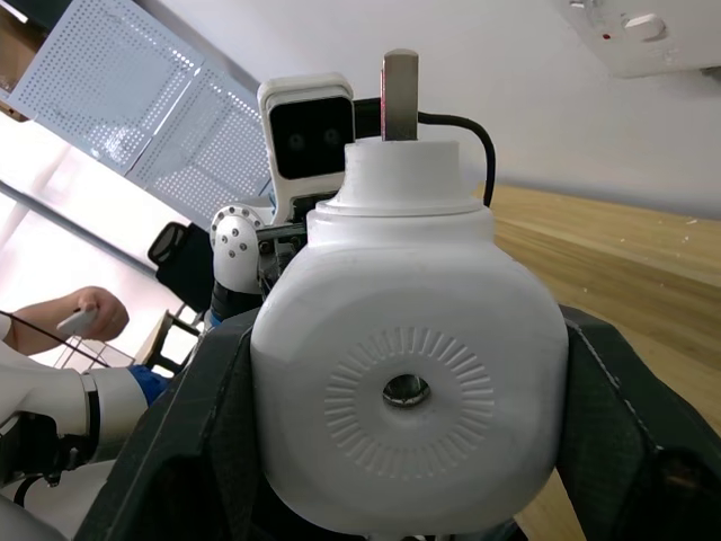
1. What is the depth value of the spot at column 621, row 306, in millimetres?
The depth is 374mm.
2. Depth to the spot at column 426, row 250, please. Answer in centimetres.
The camera is 7.7cm from the spot at column 426, row 250.
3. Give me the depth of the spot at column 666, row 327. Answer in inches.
Roughly 13.0in.
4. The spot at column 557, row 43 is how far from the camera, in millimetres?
The camera is 325mm from the spot at column 557, row 43.
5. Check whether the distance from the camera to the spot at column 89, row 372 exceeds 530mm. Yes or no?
No.
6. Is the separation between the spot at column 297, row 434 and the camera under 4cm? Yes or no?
No.
